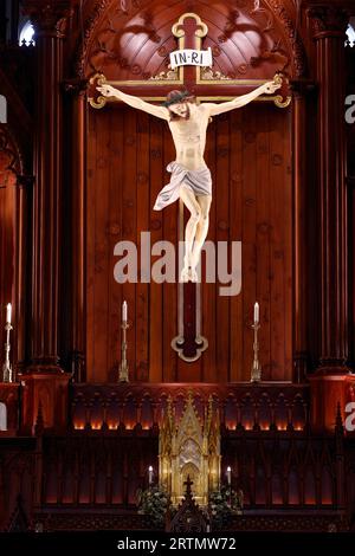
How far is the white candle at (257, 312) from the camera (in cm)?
2032.8
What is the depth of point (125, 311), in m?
20.445
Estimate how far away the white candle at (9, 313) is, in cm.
2045.3
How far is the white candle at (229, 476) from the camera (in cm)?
1845.3
